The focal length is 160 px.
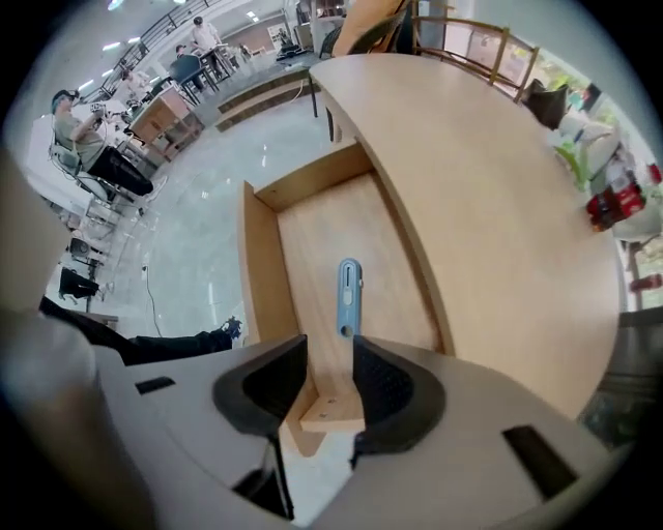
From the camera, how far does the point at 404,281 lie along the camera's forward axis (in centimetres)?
20.2

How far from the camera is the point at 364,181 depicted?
0.252 meters

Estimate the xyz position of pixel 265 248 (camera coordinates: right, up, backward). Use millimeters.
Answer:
(-100, 16, -222)

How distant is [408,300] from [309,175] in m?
0.235

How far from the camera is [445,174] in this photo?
0.111 meters

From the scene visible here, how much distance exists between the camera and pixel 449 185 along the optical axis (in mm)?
108

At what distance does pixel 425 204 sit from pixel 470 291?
2.88 inches

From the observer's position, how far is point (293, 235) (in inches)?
10.16

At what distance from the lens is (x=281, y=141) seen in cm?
87.2

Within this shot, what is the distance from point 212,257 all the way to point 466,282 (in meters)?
0.984

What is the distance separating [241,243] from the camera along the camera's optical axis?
0.630ft

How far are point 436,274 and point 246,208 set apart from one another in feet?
0.806

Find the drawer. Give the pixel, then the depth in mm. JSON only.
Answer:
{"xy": [264, 272], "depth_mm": 204}

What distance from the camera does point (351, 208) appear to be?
24.7cm

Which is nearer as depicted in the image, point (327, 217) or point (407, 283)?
point (407, 283)

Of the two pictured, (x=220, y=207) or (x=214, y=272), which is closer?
(x=214, y=272)

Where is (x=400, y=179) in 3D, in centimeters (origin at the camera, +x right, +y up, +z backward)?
(5.7, 6.8, -11.8)

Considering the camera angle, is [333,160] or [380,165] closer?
[380,165]
